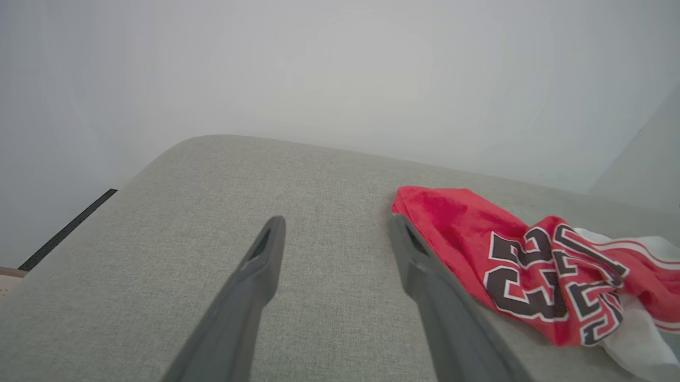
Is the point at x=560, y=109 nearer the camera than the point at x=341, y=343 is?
No.
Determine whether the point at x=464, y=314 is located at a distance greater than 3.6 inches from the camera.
No.
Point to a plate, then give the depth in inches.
I can't see the plate here.
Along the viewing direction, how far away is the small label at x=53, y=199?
I can't find the small label in this picture.
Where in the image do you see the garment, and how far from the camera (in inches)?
x=451, y=222, 11.0 inches
